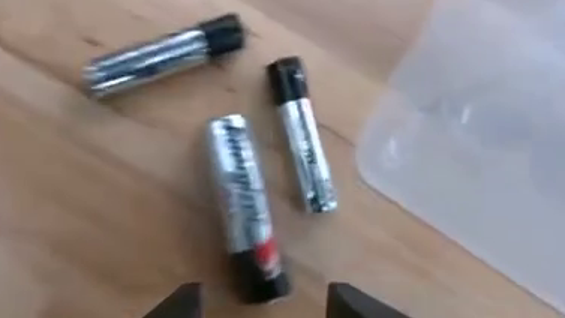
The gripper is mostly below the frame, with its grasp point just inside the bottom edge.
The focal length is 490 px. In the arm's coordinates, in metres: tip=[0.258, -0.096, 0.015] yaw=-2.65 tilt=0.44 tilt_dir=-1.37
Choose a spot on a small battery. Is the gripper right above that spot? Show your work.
Small battery: pixel (263, 281)
Where the gripper would land: (254, 294)
Error right in the picture ≈ 0.002 m
Error up in the picture ≈ 0.004 m
Picture right, in the arm's axes = (cos(yaw), sin(yaw)) = (cos(-2.65), sin(-2.65)) = (-0.882, -0.472)
Picture up, in the arm's axes = (-sin(yaw), cos(yaw)) = (0.472, -0.882)
Move = error right × picture right + error up × picture up = 0.002 × (-0.882, -0.472) + 0.004 × (0.472, -0.882) = (0.000, -0.004) m
New position = tip + move = (0.258, -0.096) + (0.000, -0.004) = (0.258, -0.100) m
Length of the move = √(0.000² + (-0.004)²) = 0.004 m
Lined up (within 0.02 m)? 0.004 < 0.02, so yes
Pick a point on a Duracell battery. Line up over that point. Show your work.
Duracell battery: pixel (195, 45)
Where the gripper would land: (254, 294)
Error right in the picture ≈ -0.016 m
Error up in the picture ≈ 0.067 m
Picture right, in the arm's axes = (cos(yaw), sin(yaw)) = (cos(-2.65), sin(-2.65)) = (-0.882, -0.472)
Picture up, in the arm's axes = (-sin(yaw), cos(yaw)) = (0.472, -0.882)
Move = error right × picture right + error up × picture up = -0.016 × (-0.882, -0.472) + 0.067 × (0.472, -0.882) = (0.046, -0.052) m
New position = tip + move = (0.258, -0.096) + (0.046, -0.052) = (0.304, -0.148) m
Length of the move = √(0.046² + (-0.052)²) = 0.069 m
Lined up to begin with (within 0.02 m)? 0.069 ≥ 0.02, so no
